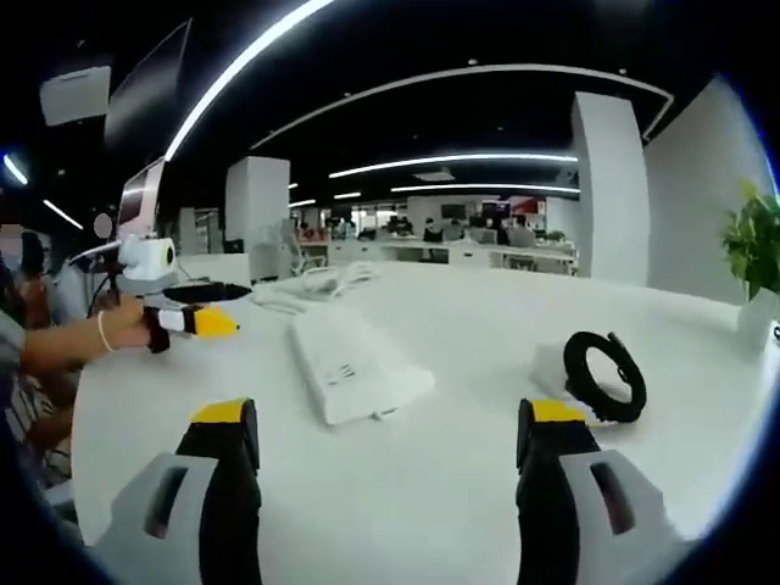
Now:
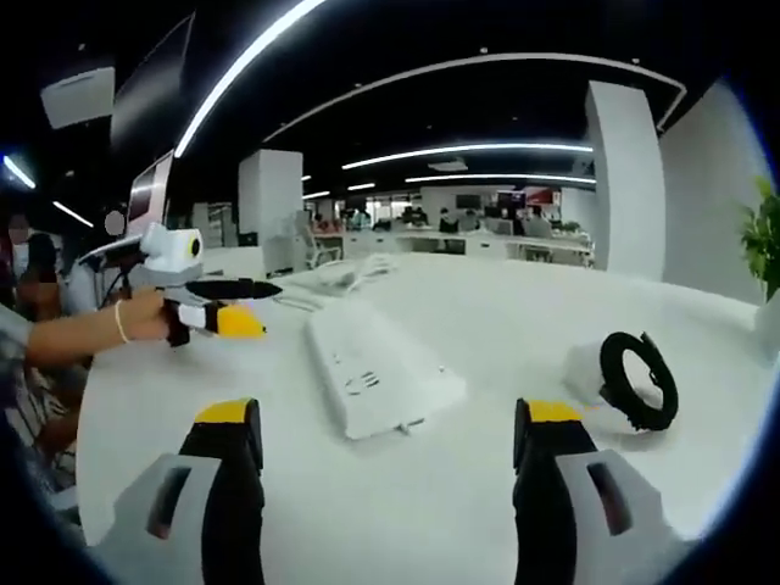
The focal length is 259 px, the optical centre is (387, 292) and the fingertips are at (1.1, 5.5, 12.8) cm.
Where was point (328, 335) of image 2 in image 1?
[311, 337]
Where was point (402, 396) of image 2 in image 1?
[376, 387]
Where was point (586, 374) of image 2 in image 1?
[552, 371]
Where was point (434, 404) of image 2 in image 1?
[407, 397]
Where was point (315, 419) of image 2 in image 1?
[298, 412]
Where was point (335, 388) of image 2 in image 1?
[317, 382]
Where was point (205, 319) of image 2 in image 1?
[183, 322]
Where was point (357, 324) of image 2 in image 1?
[339, 327]
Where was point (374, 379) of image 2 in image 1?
[350, 371]
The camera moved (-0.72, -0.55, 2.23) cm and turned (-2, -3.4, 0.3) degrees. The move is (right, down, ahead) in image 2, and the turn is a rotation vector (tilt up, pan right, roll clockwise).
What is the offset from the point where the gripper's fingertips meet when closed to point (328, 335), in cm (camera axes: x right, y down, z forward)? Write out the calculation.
Same point in image 1: (311, 337)
Lens distortion: small
Corrected for the turn = (311, 337) rotated by (2, 3.4, -0.3) degrees = (328, 327)
Shift in y = 327 − 335 = -8 px, too small to triangulate
Estimated depth ≈ 26.8 cm
Right of the camera ≈ -6.3 cm
Down from the camera ≈ 4.6 cm
From the fingertips = (right, down, depth) − fingertips = (-6.3, 4.6, 26.8) − (1.1, 5.5, 12.8) = (-7.4, -0.9, 14.0) cm
Between the fingers? no
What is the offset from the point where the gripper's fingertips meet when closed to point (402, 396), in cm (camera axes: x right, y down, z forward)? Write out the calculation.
Same point in image 1: (376, 387)
Lens distortion: small
Corrected for the turn = (376, 387) rotated by (2, 3.4, -0.3) degrees = (392, 377)
Shift in y = 377 − 396 = -19 px
Pixels from centre = 377 − 292 = 85 px
Depth = (focal length × move down − pixels from centre × move ahead) / shift = (259 × (-0.55) − 85 × 2.23) / (-19) = (-142.45 − 189.55) / (-19) = -332 / (-19) = 17.5 cm
Right of the camera ≈ 1.1 cm
Down from the camera ≈ 7.5 cm
From the fingertips = (right, down, depth) − fingertips = (1.1, 7.5, 17.5) − (1.1, 5.5, 12.8) = (0.0, 2.0, 4.7) cm
Between the fingers? no
